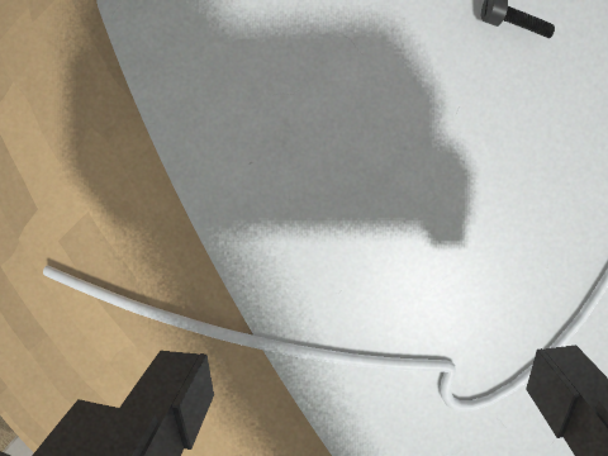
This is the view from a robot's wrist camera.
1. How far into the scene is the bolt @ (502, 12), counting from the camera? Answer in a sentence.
Relative to the camera, the bolt @ (502, 12) sits at a depth of 136 millimetres.
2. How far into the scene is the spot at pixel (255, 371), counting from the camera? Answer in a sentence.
Relative to the camera, the spot at pixel (255, 371) sits at a depth of 200 millimetres.
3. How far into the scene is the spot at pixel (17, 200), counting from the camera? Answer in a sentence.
Relative to the camera, the spot at pixel (17, 200) sits at a depth of 188 millimetres.
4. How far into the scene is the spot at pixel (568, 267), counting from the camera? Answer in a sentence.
Relative to the camera, the spot at pixel (568, 267) sits at a depth of 174 millimetres.
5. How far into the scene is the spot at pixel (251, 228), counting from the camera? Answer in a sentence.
Relative to the camera, the spot at pixel (251, 228) sits at a depth of 180 millimetres.
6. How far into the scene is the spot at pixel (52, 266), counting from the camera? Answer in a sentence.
Relative to the camera, the spot at pixel (52, 266) sits at a depth of 196 millimetres.
